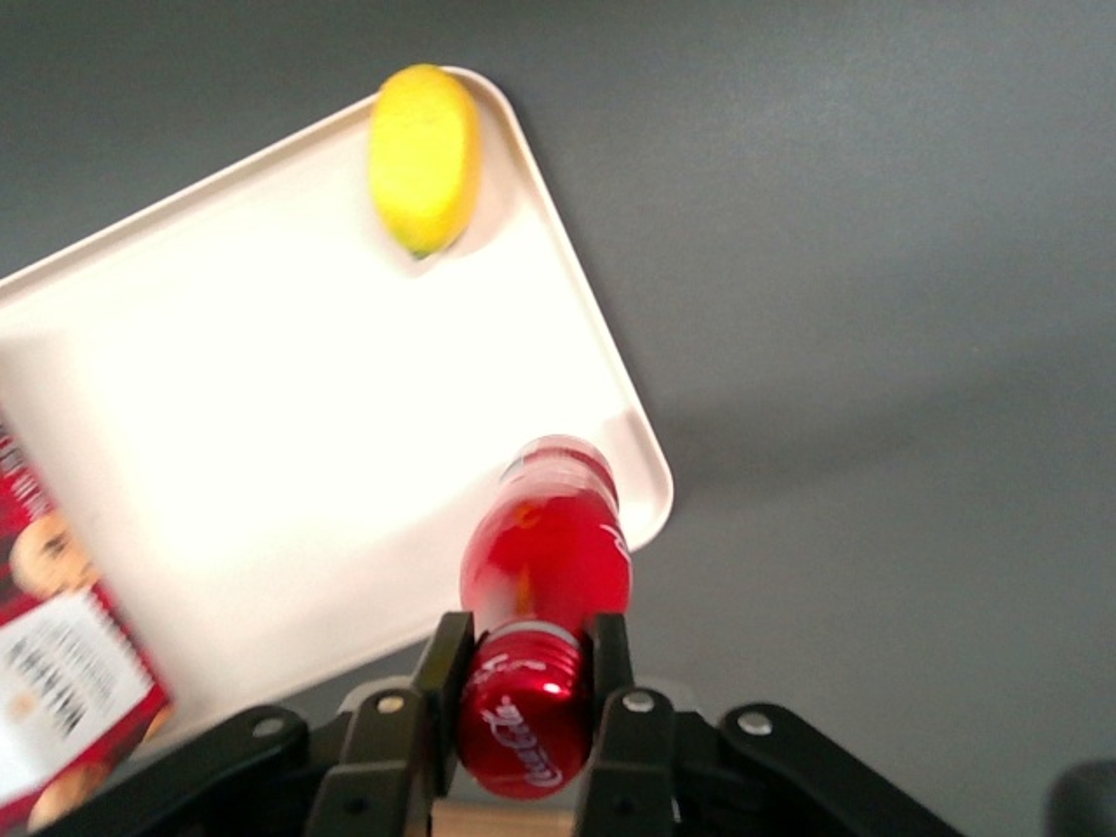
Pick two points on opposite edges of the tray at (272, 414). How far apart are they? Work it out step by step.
True span: about 31.3 cm
Edges: (69, 512), (588, 285)
Span in pixels = sqrt((588 - 69)^2 + (512 - 285)^2) = 566 px
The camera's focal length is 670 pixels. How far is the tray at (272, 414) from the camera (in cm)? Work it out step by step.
Distance from the camera = focal length * true span / span in pixels = 670 * 31.3 / 566 = 37.1 cm
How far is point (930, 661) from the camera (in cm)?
38.8
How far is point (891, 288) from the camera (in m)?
0.354
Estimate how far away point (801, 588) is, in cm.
38.1
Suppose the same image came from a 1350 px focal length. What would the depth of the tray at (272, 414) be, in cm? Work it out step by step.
Distance from the camera = focal length * true span / span in pixels = 1350 * 31.3 / 566 = 74.7 cm
